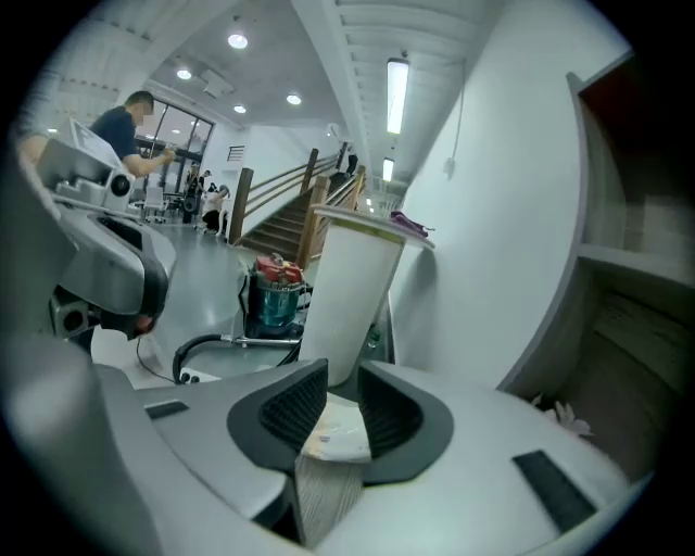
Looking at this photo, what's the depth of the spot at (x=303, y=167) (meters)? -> about 3.415 meters
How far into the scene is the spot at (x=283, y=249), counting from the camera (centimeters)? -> about 236.9 centimeters
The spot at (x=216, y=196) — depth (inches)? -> about 99.7 inches
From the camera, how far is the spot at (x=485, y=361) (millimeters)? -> about 281 millimeters
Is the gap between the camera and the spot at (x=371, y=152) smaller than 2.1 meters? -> no
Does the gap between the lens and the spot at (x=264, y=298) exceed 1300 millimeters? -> no
